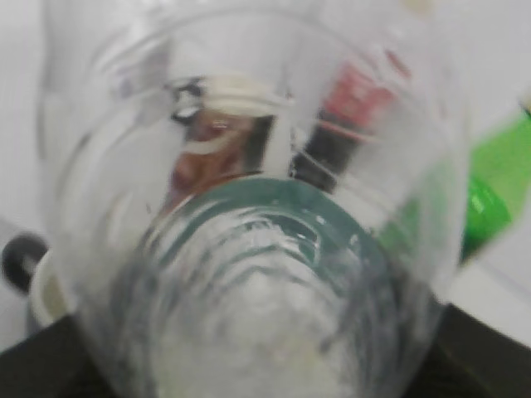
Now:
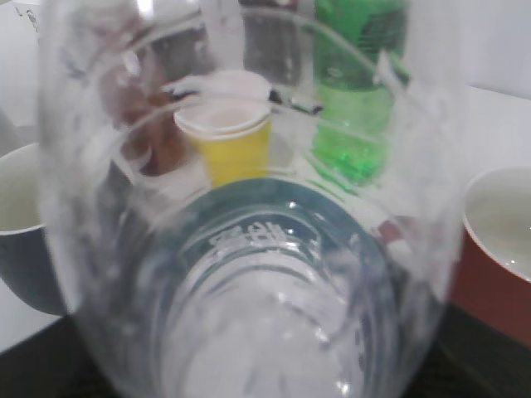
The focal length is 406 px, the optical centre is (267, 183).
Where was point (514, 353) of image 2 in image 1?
on the gripper
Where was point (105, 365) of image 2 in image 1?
on the gripper
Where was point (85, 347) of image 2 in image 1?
on the gripper
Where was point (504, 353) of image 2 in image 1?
on the gripper
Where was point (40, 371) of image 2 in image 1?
on the gripper
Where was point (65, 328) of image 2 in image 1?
on the gripper
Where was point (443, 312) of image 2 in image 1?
on the gripper
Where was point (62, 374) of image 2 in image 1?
on the gripper
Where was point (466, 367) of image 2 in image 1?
on the gripper
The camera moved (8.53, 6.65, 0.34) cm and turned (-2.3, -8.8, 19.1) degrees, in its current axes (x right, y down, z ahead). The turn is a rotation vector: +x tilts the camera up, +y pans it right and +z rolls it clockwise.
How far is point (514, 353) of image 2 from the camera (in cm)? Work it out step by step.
In image 1: it moves with the camera, so can't triangulate
Estimated depth ≈ 6.4 cm
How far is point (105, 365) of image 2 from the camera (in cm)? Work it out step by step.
In image 1: it moves with the camera, so can't triangulate
Estimated depth ≈ 6.6 cm
